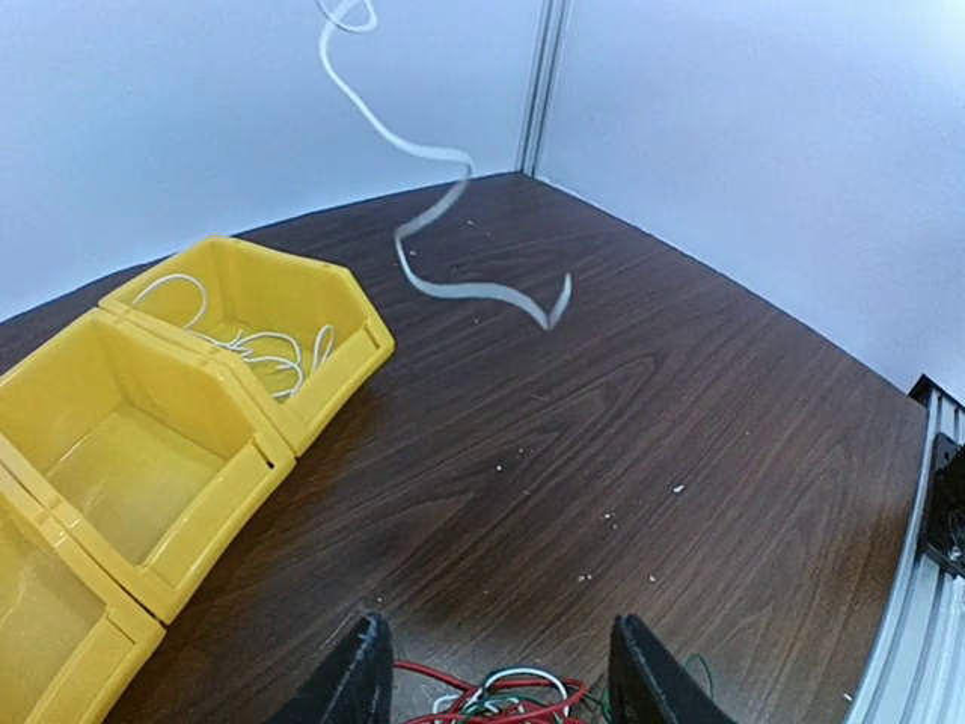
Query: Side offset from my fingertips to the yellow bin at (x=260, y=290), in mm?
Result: The TCP must translate sideways to align with the yellow bin at (x=260, y=290), by 188 mm to the left.
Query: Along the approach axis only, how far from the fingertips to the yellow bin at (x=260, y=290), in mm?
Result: The fingertips would draw level with the yellow bin at (x=260, y=290) after a forward move of 295 mm.
